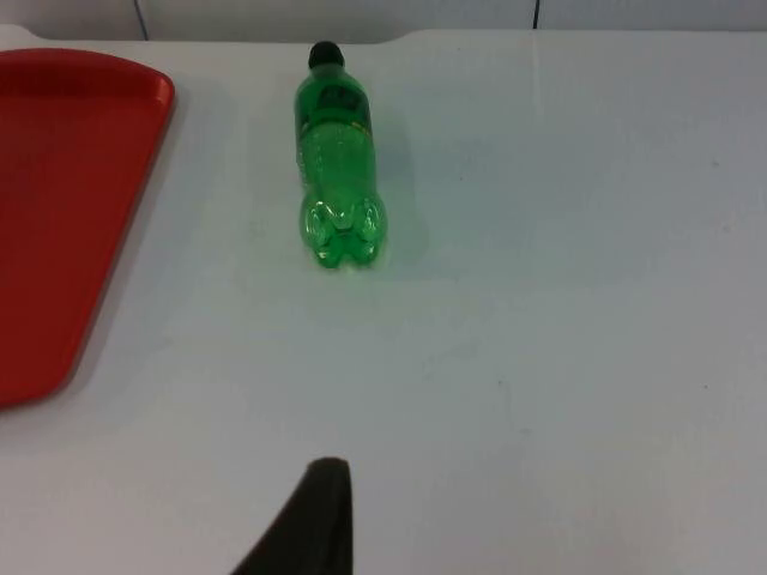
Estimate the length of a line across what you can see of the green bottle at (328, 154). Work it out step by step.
True span: about 5.7 cm
Edge pixels: (297, 156), (372, 152)
Span in the image = sqrt((372 - 297)^2 + (156 - 152)^2) = 75 px
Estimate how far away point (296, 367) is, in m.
0.471
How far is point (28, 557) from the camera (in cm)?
39.8
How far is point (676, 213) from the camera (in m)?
0.549
